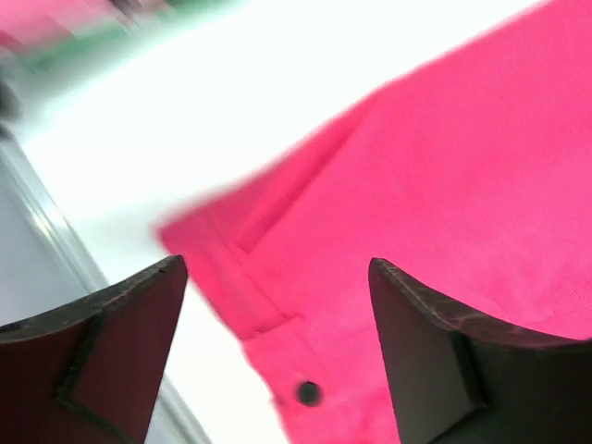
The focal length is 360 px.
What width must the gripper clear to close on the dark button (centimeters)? Around 2.1 cm
